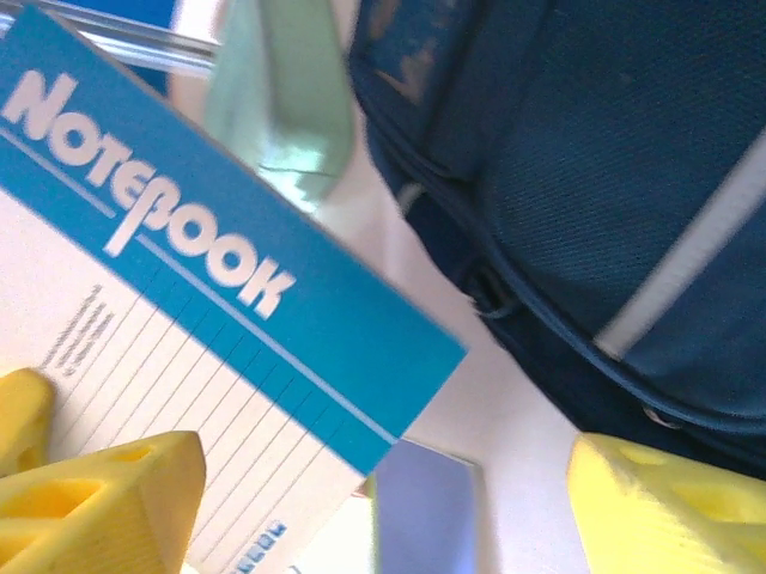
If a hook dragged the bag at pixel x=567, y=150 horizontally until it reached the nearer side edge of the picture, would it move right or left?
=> right
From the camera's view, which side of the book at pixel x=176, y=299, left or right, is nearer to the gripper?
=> right
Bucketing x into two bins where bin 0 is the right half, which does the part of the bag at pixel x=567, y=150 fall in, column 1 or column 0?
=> column 0
